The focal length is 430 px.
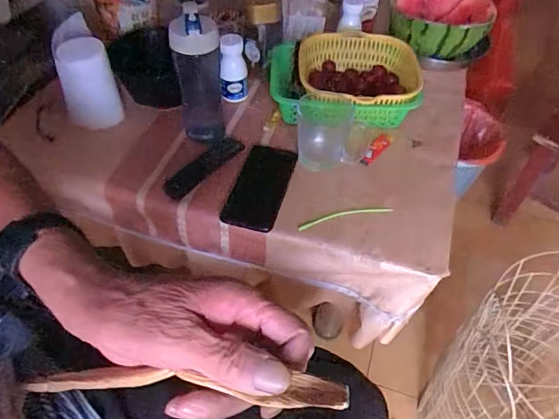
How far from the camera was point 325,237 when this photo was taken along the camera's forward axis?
1.939 feet

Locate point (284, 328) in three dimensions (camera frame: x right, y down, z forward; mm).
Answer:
(3, 69, 249)

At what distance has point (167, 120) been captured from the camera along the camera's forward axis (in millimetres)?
722

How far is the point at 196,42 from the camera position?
1.873ft

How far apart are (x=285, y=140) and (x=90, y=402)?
1.524 ft

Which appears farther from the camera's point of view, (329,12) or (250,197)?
(329,12)

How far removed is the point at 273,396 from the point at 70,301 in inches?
5.12

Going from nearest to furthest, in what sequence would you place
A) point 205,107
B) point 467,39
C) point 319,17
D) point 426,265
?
point 426,265 → point 205,107 → point 467,39 → point 319,17

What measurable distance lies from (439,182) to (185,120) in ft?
1.38

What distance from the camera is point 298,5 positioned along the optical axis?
0.96 meters

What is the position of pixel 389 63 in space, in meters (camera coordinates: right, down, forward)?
(0.199, -0.264, 0.787)

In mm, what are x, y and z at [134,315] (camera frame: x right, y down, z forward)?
(-79, 58, 234)

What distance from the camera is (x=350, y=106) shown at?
26.47 inches

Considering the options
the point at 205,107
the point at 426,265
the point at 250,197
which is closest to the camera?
the point at 426,265

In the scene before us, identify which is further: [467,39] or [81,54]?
[467,39]

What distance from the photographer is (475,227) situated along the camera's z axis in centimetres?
109.6

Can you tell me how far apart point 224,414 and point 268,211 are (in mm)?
385

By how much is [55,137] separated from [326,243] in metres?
0.48

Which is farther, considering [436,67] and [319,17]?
[319,17]

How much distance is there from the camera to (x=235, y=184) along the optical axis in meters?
0.65

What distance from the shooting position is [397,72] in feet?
2.58

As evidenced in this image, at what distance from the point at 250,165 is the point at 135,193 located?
178mm

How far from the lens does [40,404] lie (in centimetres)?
38.8
